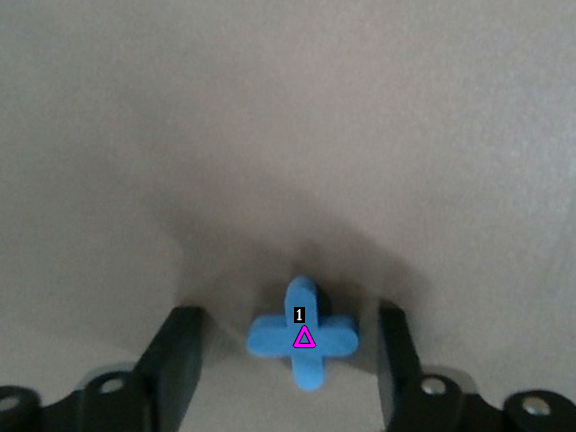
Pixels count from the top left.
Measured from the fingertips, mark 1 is 2cm away.
